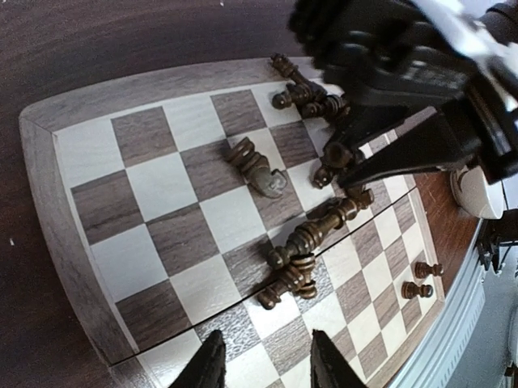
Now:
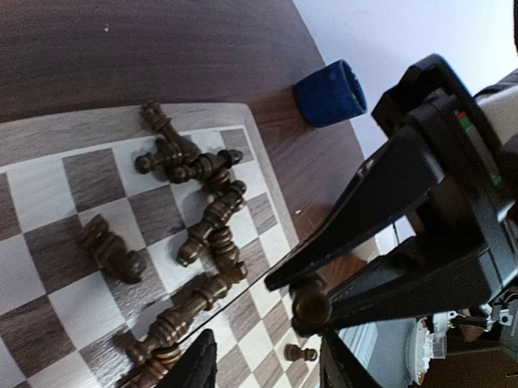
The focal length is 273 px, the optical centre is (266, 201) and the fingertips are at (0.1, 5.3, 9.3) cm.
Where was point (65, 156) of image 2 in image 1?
[213, 94]
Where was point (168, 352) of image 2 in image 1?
[305, 258]
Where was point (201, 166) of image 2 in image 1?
[329, 104]
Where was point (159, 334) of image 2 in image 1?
[298, 240]
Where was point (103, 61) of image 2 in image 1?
[225, 27]
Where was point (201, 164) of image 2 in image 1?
[328, 102]
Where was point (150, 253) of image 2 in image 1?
[289, 174]
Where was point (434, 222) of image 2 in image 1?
out of view
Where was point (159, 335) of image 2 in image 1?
[299, 241]
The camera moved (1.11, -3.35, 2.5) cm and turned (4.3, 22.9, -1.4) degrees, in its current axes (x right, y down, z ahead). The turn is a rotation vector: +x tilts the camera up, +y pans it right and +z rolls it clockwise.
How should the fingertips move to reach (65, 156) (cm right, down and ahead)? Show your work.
Same point in image 1: (213, 94)
Lens distortion: large, but it has little effect on this depth
Without the rotation = (213, 94) rotated by (-4.3, -22.9, 1.4) degrees = (89, 98)
Disparity in y = 98 - 156 = -58 px
Pixels from centre = 98 - 201 = -103 px
Depth = (focal length × move down - pixels from centre × move ahead) / disparity = (273 × (-3.35) - (-103) × 2.5) / (-58) = (-914.55 - (-257.5)) / (-58) = -657.05 / (-58) = 11.3 cm
Right of the camera ≈ -10.3 cm
Down from the camera ≈ -2.3 cm
From the fingertips = (right, down, depth) - fingertips = (-10.3, -2.3, 11.3) - (0.1, 5.3, 9.3) = (-10.4, -7.6, 2.0) cm
Between the fingers? no
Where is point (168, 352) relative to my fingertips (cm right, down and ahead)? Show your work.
Same point in image 1: (305, 258)
Lens distortion: too large to triangulate
Depth ≈ 11.8 cm
Right of the camera ≈ -5.0 cm
Down from the camera ≈ 7.6 cm
From the fingertips = (right, down, depth) - fingertips = (-5.0, 7.6, 11.8) - (0.1, 5.3, 9.3) = (-5.1, 2.3, 2.5) cm
Between the fingers? no
